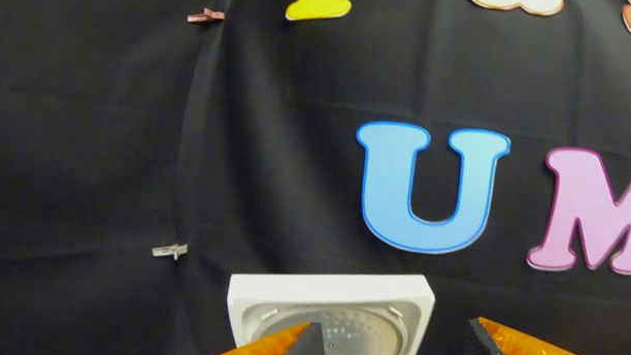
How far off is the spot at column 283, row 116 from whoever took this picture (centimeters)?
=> 80.6
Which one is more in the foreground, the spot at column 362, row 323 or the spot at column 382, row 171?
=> spot at column 362, row 323
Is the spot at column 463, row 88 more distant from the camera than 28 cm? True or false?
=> true
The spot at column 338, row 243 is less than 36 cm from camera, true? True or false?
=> false
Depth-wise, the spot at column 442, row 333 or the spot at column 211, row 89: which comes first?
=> spot at column 442, row 333
